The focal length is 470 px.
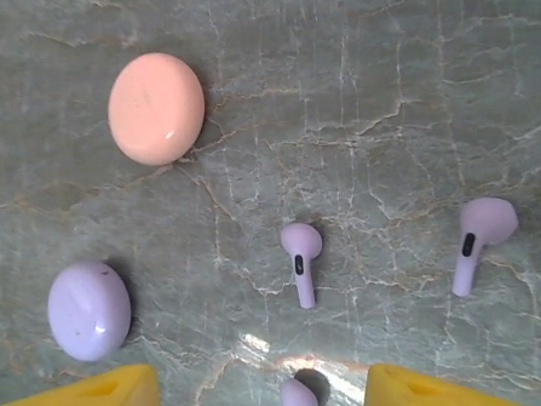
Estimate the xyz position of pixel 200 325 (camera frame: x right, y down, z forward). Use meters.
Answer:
(-0.032, 0.055, 0.213)

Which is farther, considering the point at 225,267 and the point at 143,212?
the point at 143,212

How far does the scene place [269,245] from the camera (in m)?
0.195

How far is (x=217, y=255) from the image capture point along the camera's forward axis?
0.209 meters

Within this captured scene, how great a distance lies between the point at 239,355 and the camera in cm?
20.3

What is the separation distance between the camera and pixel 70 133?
0.259 metres

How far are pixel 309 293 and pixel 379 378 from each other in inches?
3.73

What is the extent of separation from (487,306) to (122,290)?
159 millimetres

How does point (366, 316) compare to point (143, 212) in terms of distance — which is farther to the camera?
point (143, 212)

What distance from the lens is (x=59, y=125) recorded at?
0.264m

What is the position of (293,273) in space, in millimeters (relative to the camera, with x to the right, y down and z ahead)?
(9, 28, 190)

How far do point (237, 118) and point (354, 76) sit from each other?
0.053 metres

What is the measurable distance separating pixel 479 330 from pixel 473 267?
0.078 feet

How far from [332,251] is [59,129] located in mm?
175

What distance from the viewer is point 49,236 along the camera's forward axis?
26.9 centimetres

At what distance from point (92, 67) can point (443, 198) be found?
0.628 feet

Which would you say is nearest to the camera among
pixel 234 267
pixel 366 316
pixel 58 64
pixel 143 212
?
pixel 366 316

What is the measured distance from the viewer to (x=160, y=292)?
22.5 cm

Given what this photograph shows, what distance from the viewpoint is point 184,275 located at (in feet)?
0.715

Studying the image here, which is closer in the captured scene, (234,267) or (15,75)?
(234,267)

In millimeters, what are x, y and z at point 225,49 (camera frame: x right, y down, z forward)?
(-20, -67, 207)

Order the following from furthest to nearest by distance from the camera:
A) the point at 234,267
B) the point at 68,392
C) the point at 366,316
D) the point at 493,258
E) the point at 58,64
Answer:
the point at 58,64 > the point at 234,267 > the point at 366,316 > the point at 493,258 > the point at 68,392

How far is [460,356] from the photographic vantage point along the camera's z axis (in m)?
0.158
